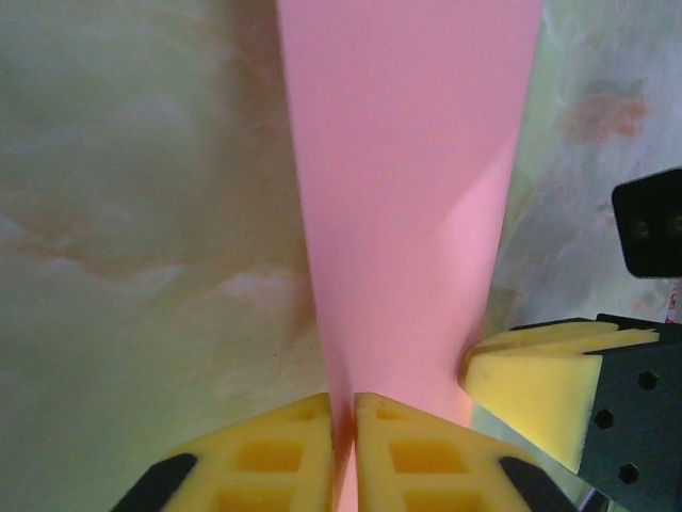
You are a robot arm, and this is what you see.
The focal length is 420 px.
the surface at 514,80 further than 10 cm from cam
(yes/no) Yes.
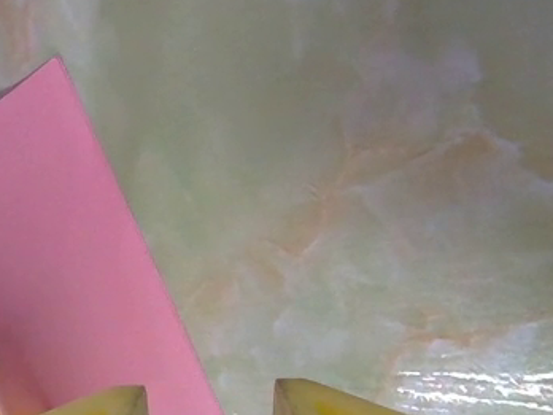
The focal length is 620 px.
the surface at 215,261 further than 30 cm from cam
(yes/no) No.
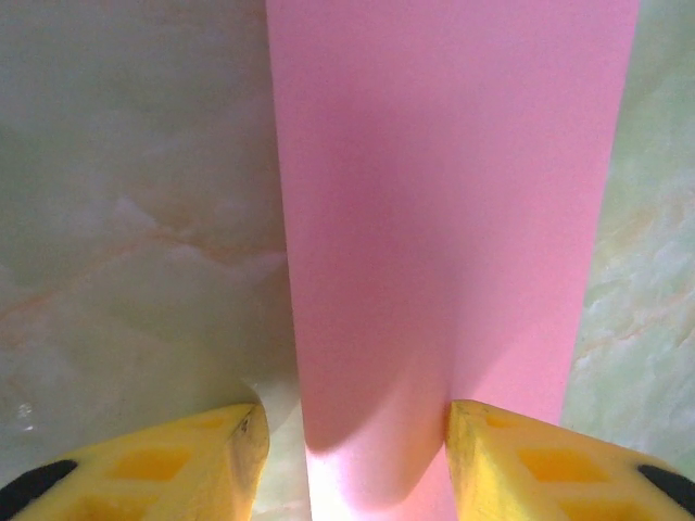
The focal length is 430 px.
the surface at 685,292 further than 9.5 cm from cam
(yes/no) Yes.
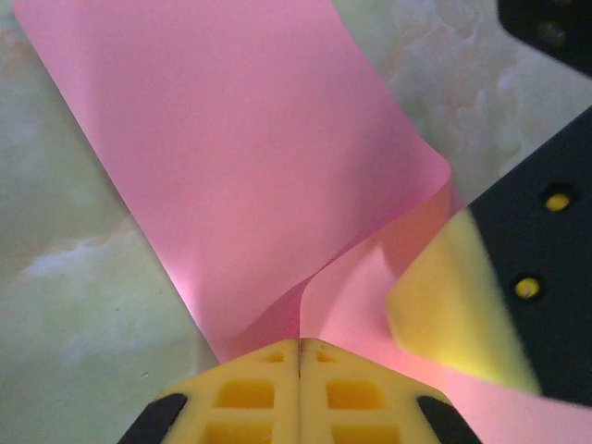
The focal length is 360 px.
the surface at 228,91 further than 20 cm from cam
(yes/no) No.
